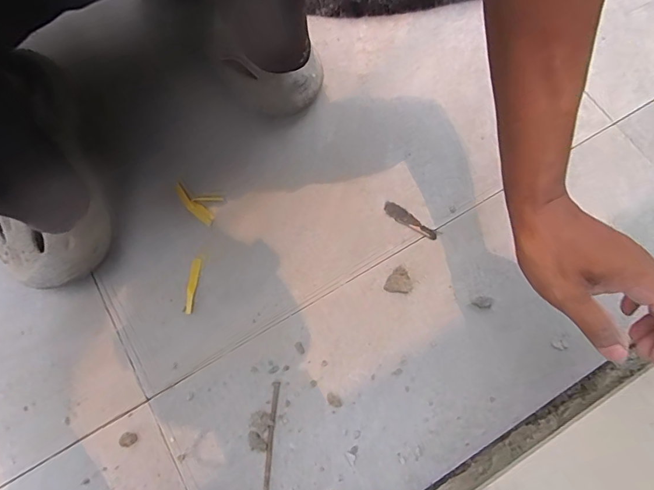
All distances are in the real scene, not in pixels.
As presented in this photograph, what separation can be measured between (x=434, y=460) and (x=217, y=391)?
0.209 metres

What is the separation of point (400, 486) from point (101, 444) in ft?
0.891

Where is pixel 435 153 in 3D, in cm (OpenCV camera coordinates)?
(12.1, -10.2, 46.9)

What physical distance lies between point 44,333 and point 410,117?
0.444 m

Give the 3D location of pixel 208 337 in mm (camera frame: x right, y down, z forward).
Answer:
(-116, 91, 415)

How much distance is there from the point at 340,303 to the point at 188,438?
0.620 feet

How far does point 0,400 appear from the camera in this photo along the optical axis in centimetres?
39.3

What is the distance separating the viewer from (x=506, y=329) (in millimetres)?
416

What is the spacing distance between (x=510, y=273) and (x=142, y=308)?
374 mm

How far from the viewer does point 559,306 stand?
0.287 metres

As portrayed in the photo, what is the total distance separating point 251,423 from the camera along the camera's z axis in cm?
38.9

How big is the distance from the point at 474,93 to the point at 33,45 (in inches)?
18.51

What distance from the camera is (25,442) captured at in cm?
38.3

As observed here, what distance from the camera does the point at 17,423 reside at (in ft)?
1.273

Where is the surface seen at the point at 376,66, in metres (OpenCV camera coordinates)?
(0.060, -0.216, 0.507)

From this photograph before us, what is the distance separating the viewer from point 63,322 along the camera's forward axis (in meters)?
0.417

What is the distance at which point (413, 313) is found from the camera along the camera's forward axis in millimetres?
421

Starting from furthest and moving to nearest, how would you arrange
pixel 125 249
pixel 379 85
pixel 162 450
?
pixel 379 85 > pixel 125 249 > pixel 162 450

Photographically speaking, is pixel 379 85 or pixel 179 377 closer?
pixel 179 377

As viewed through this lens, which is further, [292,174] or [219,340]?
[292,174]

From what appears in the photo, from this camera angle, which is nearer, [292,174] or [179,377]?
[179,377]

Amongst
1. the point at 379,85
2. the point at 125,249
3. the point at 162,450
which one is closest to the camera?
the point at 162,450

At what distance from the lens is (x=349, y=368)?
1.334 ft
